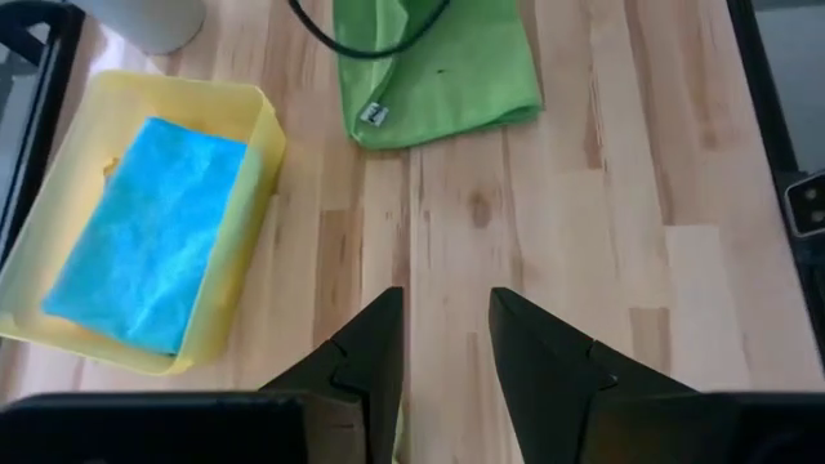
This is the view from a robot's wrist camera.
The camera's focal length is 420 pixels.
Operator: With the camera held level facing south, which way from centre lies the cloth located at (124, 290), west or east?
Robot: East
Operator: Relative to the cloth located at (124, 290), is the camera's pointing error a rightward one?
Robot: Yes
